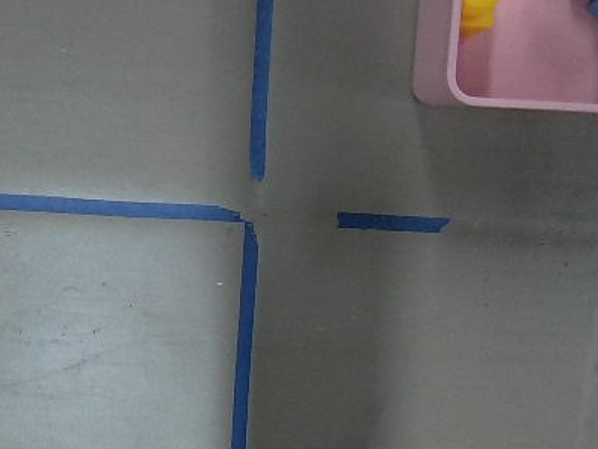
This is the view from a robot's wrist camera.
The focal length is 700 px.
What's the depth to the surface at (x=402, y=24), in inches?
18.1 in
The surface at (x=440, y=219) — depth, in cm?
47.4 cm
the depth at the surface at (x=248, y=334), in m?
0.468 m
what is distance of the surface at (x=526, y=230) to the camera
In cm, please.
48.1 cm
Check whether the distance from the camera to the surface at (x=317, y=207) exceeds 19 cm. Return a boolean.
true
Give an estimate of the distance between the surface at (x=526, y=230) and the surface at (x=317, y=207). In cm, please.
14.0 cm
